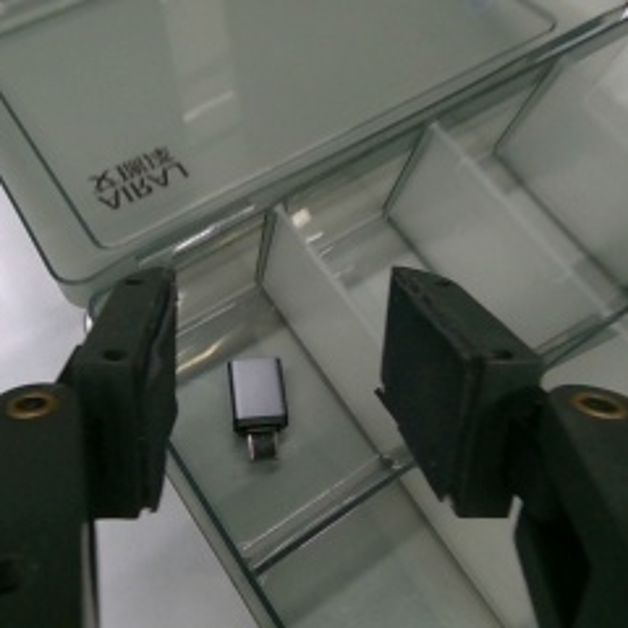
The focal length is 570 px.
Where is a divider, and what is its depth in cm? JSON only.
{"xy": [317, 325], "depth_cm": 14.5}
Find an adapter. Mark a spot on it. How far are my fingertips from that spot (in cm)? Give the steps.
Where the fingertips would meet: at (294, 346), depth ~ 11.2 cm
Adapter: at (257, 396), depth ~ 14.7 cm
Ahead = object depth - fingertip depth = 14.7 - 11.2 = 3.5 cm
Right of the fingertips ~ -0.6 cm
Down from the fingertips ~ 1.5 cm
Total distance = sqrt(ahead**2 + right**2 + down**2) = sqrt(3.5**2 + (-0.6)**2 + 1.5**2) = 3.9 cm
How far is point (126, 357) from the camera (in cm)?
6.1
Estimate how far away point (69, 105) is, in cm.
18.8
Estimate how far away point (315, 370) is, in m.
0.159
